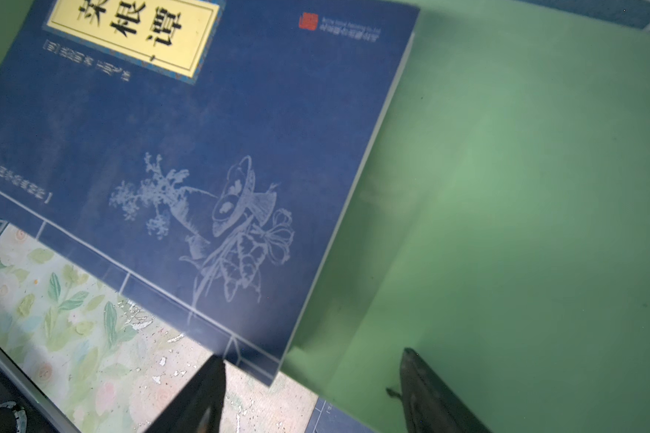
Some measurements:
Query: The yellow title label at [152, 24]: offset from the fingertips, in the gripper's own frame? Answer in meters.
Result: Left: 0.067 m, then up: 0.110 m, then forward: 0.075 m
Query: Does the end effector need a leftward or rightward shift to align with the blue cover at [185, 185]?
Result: Left
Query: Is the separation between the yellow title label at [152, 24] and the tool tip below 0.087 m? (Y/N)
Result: N
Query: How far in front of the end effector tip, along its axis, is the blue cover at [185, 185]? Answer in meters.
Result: 0.033 m
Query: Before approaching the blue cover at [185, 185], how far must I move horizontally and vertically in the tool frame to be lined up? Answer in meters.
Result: Left: 0.047 m, then up: 0.055 m
